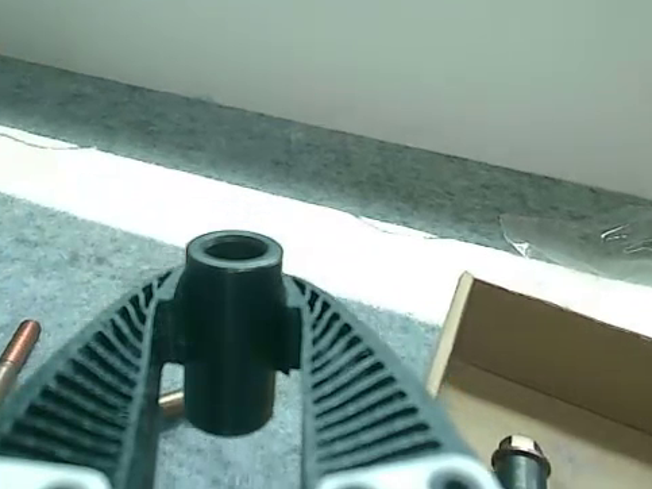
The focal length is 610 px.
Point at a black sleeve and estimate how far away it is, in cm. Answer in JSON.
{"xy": [230, 324], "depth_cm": 11.3}
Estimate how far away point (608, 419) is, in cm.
26.4
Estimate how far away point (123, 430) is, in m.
0.084
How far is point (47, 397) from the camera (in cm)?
8.7
